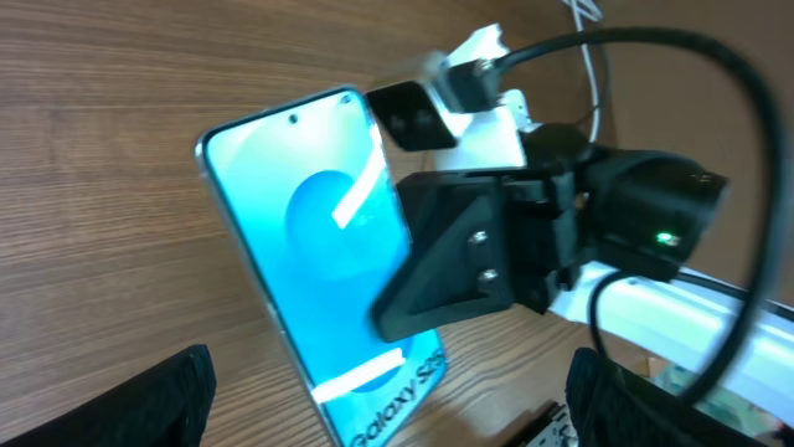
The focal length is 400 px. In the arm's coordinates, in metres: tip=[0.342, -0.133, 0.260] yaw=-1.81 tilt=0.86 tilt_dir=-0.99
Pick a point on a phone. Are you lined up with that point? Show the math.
Phone: pixel (293, 160)
Where the gripper would land if it went straight down: (284, 334)
Offset right in the picture ≈ -0.003 m
Offset up in the picture ≈ 0.062 m
Picture right, in the arm's axes = (cos(yaw), sin(yaw)) = (cos(-1.81), sin(-1.81)) = (-0.237, -0.972)
Picture up, in the arm's axes = (-sin(yaw), cos(yaw)) = (0.972, -0.237)
Move = offset right × picture right + offset up × picture up = -0.003 × (-0.237, -0.972) + 0.062 × (0.972, -0.237) = (0.061, -0.012) m
Goal = tip + move = (0.342, -0.133) + (0.061, -0.012) = (0.403, -0.145) m
Distance to move = √(0.061² + (-0.012)²) = 0.062 m
Lined up (within 0.02 m)? 0.062 ≥ 0.02, so no
